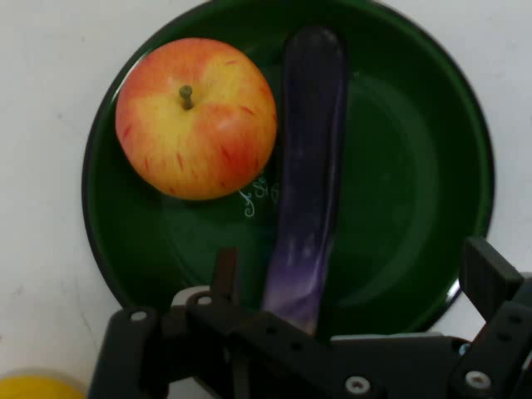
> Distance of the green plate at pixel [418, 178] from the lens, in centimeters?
28.6 centimeters
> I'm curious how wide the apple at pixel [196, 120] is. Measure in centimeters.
8.1 centimeters
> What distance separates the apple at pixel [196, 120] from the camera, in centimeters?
24.0 centimeters
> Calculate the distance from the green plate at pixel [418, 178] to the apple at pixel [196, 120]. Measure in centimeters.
13.0 centimeters
